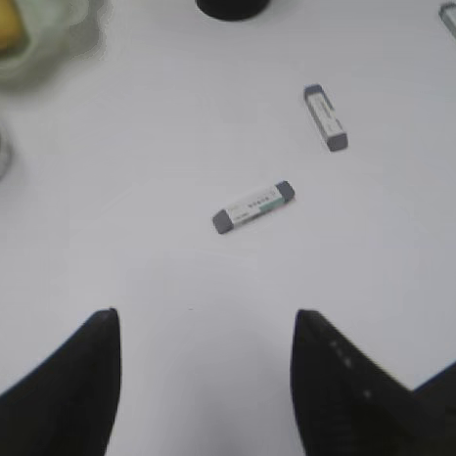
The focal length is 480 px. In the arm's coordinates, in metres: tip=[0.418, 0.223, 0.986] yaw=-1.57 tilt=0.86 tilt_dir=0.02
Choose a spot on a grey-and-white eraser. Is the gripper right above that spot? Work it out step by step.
Grey-and-white eraser: at (322, 110)
Going straight down, the gripper lands at: (207, 423)
Gap right in the picture ~ 0.096 m
Gap up in the picture ~ 0.239 m
Picture right, in the arm's axes = (cos(yaw), sin(yaw)) = (cos(-1.57), sin(-1.57)) = (0.001, -1.000)
Picture up, in the arm's axes = (-sin(yaw), cos(yaw)) = (1.000, 0.001)
Move = gap right * picture right + gap up * picture up = 0.096 * (0.001, -1.000) + 0.239 * (1.000, 0.001) = (0.239, -0.096) m
Goal = tip + move = (0.418, 0.223) + (0.239, -0.096) = (0.657, 0.127) m
Length of the move = sqrt(0.239**2 + (-0.096)**2) = 0.258 m
Lined up (within 0.02 m)? 0.258 >= 0.02, so no
